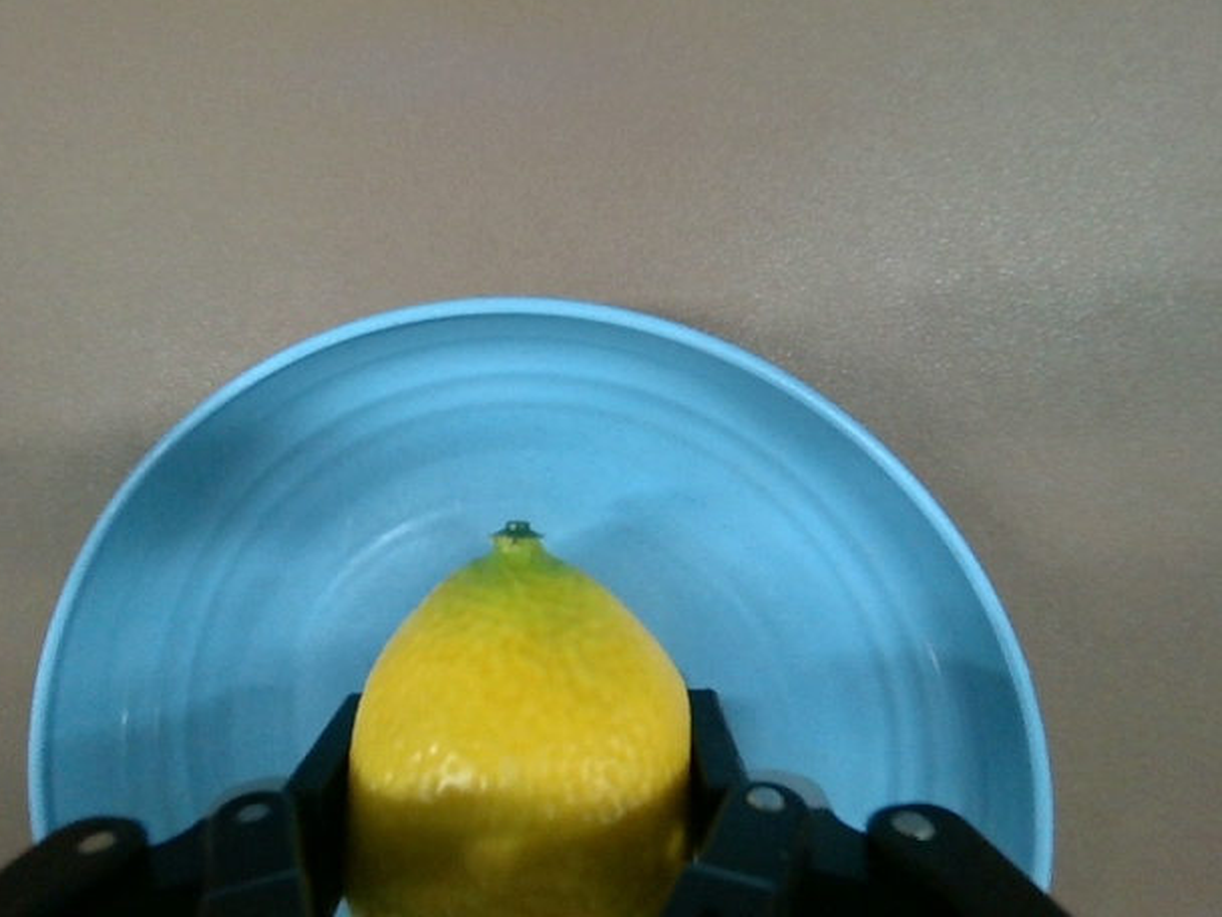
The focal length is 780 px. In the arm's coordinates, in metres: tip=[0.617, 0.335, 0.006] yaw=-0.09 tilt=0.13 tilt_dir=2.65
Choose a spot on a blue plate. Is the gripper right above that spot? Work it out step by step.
Blue plate: pixel (242, 584)
Spot straight below the gripper: (532, 720)
Offset right in the picture ≈ -0.064 m
Offset up in the picture ≈ 0.028 m
Picture right, in the arm's axes = (cos(yaw), sin(yaw)) = (cos(-0.09), sin(-0.09)) = (0.996, -0.090)
Picture up, in the arm's axes = (-sin(yaw), cos(yaw)) = (0.090, 0.996)
Move = offset right * picture right + offset up * picture up = -0.064 * (0.996, -0.090) + 0.028 * (0.090, 0.996) = (-0.061, 0.034) m
Goal = tip + move = (0.617, 0.335) + (-0.061, 0.034) = (0.556, 0.369) m
Distance to move = sqrt((-0.061)^2 + 0.034^2) = 0.070 m
Lined up (within 0.02 m)? 0.070 >= 0.02, so no
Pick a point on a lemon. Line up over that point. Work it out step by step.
Lemon: pixel (523, 735)
Spot straight below the gripper: (532, 720)
Offset right in the picture ≈ 0.007 m
Offset up in the picture ≈ 0.020 m
Picture right, in the arm's axes = (cos(yaw), sin(yaw)) = (cos(-0.09), sin(-0.09)) = (0.996, -0.090)
Picture up, in the arm's axes = (-sin(yaw), cos(yaw)) = (0.090, 0.996)
Move = offset right * picture right + offset up * picture up = 0.007 * (0.996, -0.090) + 0.020 * (0.090, 0.996) = (0.009, 0.019) m
Goal = tip + move = (0.617, 0.335) + (0.009, 0.019) = (0.626, 0.354) m
Distance to move = sqrt(0.009^2 + 0.019^2) = 0.021 m
Lined up to begin with (within 0.02 m)? 0.021 >= 0.02, so no
